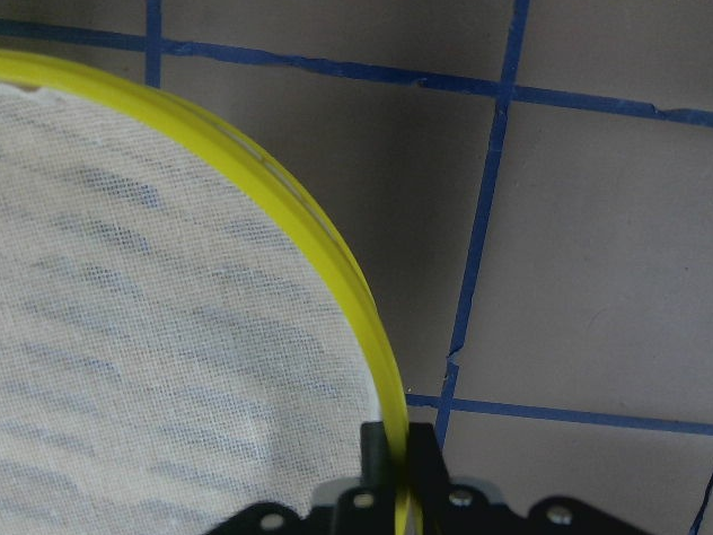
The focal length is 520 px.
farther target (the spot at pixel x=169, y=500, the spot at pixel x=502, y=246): The spot at pixel x=502, y=246.
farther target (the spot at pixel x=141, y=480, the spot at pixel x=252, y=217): The spot at pixel x=141, y=480.
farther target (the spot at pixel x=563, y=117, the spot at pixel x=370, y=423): The spot at pixel x=563, y=117.
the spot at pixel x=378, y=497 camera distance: 115 mm.
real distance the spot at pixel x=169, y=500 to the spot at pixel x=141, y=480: 13 mm.
